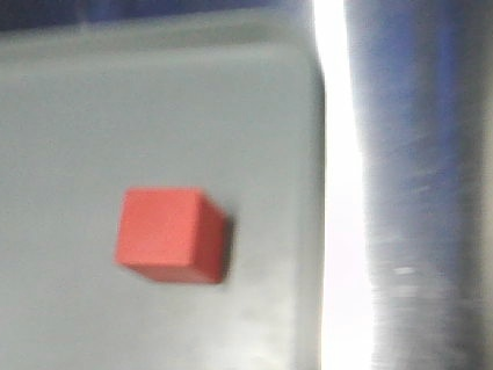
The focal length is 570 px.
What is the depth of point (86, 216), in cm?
31.7
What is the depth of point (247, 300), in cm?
27.9
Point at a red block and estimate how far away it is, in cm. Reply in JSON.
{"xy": [171, 236], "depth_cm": 25.2}
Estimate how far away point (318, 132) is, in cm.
30.0
